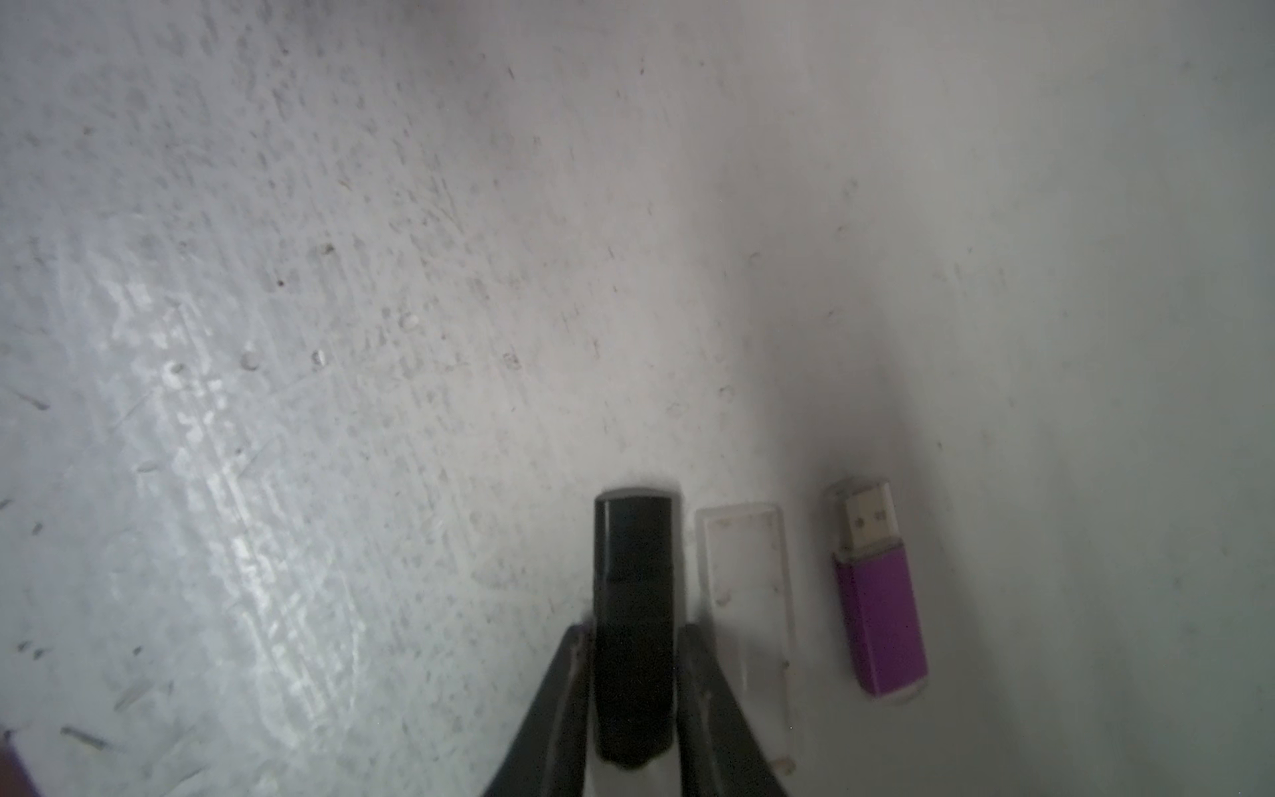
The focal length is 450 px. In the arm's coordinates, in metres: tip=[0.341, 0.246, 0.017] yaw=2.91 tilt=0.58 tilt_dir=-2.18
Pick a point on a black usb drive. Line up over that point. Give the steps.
Black usb drive: pixel (632, 546)
Spot straight below the gripper: (636, 650)
Gap right in the image ≈ -0.002 m
Gap up in the image ≈ 0.020 m
Image right, in the arm's axes = (cos(yaw), sin(yaw)) = (cos(2.91), sin(2.91)) = (-0.973, 0.230)
Image up, in the arm's axes = (-sin(yaw), cos(yaw)) = (-0.230, -0.973)
Move = gap right × image right + gap up × image up = -0.002 × (-0.973, 0.230) + 0.020 × (-0.230, -0.973) = (-0.003, -0.020) m
New position = tip + move = (0.341, 0.246) + (-0.003, -0.020) = (0.338, 0.226) m
Distance to move = √((-0.003)² + (-0.020)²) = 0.02022 m
Lined up before the move (within 0.02 m)? 0.02022 ≥ 0.02, so no
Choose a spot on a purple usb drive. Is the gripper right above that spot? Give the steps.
Purple usb drive: pixel (881, 606)
Spot straight below the gripper: (636, 650)
Gap right in the image ≈ 0.061 m
Gap up in the image ≈ 0.004 m
Image right, in the arm's axes = (cos(yaw), sin(yaw)) = (cos(2.91), sin(2.91)) = (-0.973, 0.230)
Image up, in the arm's axes = (-sin(yaw), cos(yaw)) = (-0.230, -0.973)
Move = gap right × image right + gap up × image up = 0.061 × (-0.973, 0.230) + 0.004 × (-0.230, -0.973) = (-0.060, 0.010) m
New position = tip + move = (0.341, 0.246) + (-0.060, 0.010) = (0.281, 0.256) m
Distance to move = √((-0.060)² + 0.010²) = 0.061 m
Lined up (within 0.02 m)? 0.061 ≥ 0.02, so no
